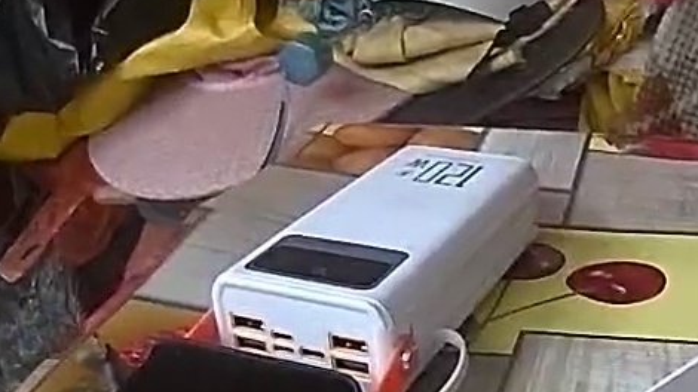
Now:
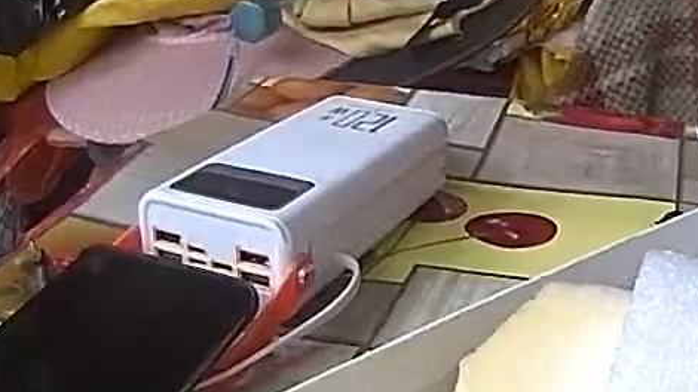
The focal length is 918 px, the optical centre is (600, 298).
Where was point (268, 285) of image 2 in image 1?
[368, 374]
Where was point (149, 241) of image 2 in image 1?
[227, 330]
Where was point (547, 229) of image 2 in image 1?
[654, 279]
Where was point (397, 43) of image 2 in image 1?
[457, 77]
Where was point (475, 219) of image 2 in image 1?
[576, 272]
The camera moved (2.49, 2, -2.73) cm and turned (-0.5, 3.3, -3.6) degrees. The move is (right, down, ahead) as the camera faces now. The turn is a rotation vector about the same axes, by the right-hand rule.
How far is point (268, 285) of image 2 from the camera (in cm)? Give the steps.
Same point in image 1: (368, 374)
Lens distortion: too large to triangulate
Depth by eye ≈ 30.2 cm
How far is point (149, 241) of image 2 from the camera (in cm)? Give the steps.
Same point in image 1: (227, 330)
Lens distortion: too large to triangulate
Depth by eye ≈ 30.9 cm
